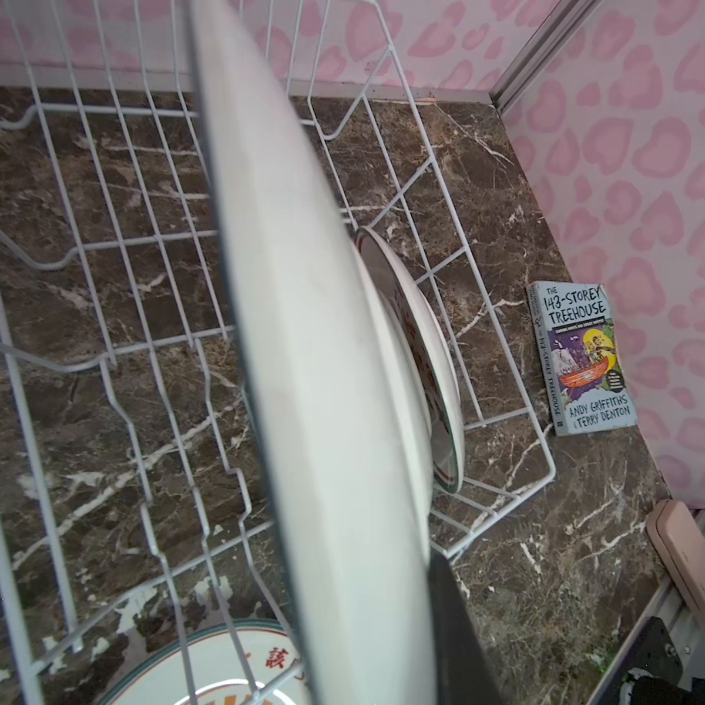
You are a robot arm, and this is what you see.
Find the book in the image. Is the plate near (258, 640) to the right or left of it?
left

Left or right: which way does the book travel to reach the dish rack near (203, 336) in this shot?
left

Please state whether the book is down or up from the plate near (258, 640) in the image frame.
up

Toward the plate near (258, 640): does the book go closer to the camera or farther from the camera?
closer

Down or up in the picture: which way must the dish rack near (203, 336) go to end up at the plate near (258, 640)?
down

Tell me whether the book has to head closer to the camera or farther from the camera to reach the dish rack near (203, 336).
closer

